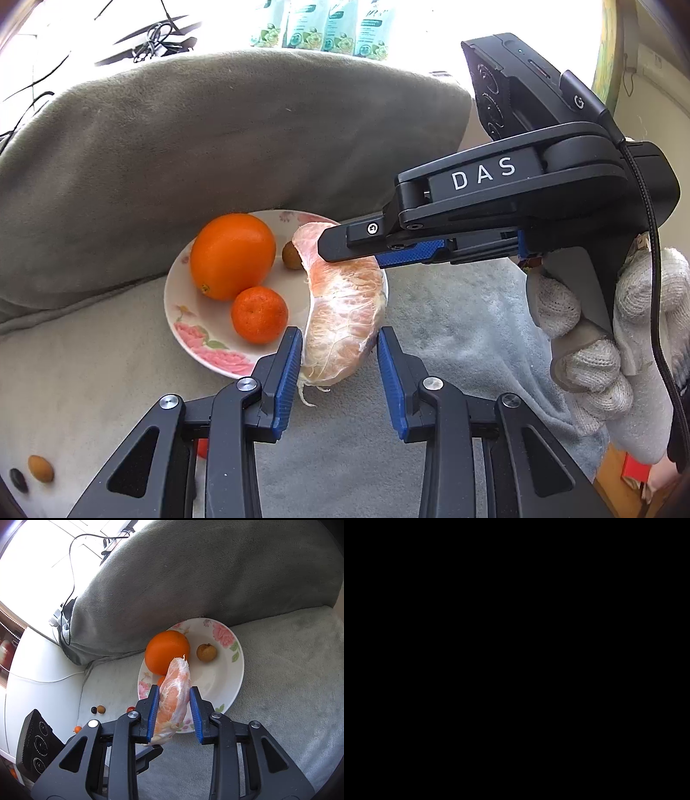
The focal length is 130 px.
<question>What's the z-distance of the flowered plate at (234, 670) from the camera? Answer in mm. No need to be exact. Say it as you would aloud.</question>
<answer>one hundred forty-seven millimetres</answer>
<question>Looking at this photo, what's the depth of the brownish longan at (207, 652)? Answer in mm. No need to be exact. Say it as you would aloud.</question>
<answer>one hundred eighty millimetres</answer>
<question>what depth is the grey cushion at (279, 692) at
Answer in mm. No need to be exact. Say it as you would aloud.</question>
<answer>one hundred nineteen millimetres</answer>
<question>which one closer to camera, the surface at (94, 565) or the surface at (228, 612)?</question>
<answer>the surface at (228, 612)</answer>
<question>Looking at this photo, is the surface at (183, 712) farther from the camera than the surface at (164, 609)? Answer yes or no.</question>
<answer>no</answer>
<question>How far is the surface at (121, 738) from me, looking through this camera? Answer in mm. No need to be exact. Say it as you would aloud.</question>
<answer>fifty-five millimetres</answer>
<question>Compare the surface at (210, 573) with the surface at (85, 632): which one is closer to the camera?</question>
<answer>the surface at (210, 573)</answer>
